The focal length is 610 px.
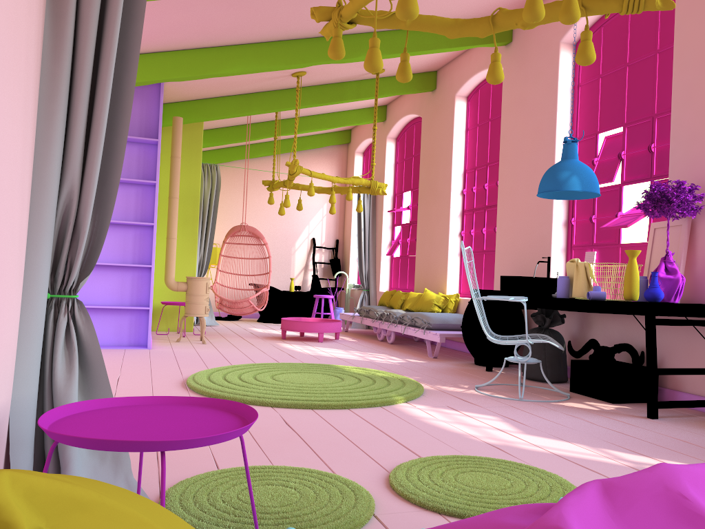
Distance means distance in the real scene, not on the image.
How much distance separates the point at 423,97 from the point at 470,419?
686 centimetres

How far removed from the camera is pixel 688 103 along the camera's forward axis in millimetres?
4922

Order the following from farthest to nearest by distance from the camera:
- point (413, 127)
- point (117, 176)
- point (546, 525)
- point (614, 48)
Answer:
point (413, 127), point (614, 48), point (117, 176), point (546, 525)

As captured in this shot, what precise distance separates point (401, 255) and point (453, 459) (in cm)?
795

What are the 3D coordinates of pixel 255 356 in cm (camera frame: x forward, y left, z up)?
(664, 105, -92)

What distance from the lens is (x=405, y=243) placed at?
10660 mm

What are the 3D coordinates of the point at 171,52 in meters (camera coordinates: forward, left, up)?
(6.10, 1.81, 2.19)

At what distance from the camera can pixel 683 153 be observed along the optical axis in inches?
195

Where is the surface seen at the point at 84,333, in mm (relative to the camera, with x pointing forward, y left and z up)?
(2375, 1043, -239)

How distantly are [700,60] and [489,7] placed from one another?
8.59 feet

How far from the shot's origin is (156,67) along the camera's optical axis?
19.9 feet

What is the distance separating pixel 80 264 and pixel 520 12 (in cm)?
263

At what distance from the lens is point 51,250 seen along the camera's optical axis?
7.56 ft

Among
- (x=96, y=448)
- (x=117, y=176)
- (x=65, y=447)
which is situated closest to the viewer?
(x=96, y=448)

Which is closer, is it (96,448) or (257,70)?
(96,448)

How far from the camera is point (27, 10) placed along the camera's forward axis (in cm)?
202

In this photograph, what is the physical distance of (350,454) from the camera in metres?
3.06

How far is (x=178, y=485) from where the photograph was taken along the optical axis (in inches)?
94.3

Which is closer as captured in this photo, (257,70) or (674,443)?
(674,443)

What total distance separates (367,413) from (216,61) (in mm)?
4087

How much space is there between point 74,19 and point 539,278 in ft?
14.6

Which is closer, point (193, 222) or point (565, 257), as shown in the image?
point (565, 257)

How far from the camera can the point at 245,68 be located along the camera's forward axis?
6370 millimetres
